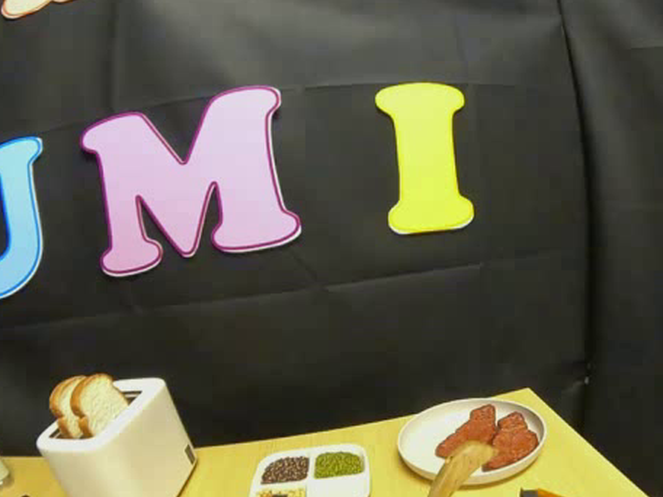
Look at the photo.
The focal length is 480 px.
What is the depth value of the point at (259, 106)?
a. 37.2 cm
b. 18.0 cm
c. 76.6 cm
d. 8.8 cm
c.
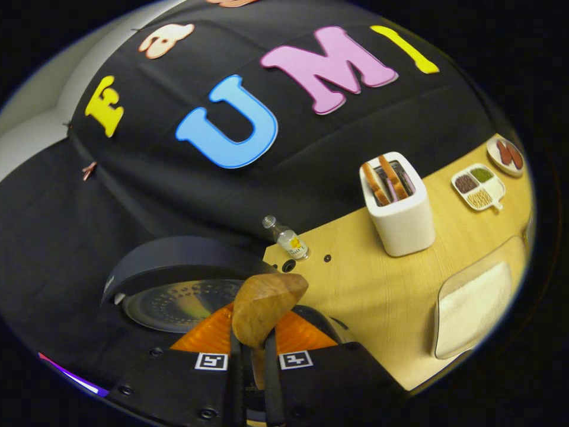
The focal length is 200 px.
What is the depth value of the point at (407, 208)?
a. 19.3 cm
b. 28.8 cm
b.
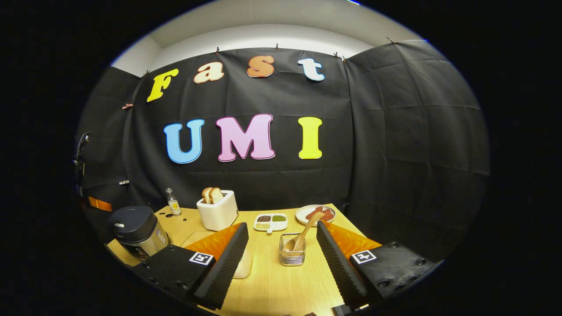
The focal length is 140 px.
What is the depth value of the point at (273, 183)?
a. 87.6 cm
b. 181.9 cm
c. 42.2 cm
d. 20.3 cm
a.
